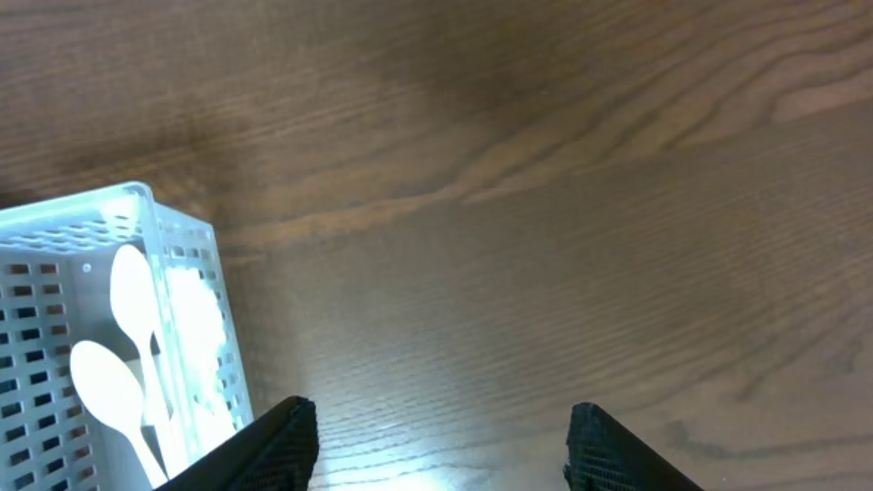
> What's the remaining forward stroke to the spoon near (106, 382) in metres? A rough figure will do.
around 0.17 metres
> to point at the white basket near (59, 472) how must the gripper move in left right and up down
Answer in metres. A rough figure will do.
left by 0.23 metres; down by 0.16 metres
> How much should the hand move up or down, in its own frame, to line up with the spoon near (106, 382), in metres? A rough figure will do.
down by 0.12 metres
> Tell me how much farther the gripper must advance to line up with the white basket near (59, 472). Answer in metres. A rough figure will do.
around 0.13 metres
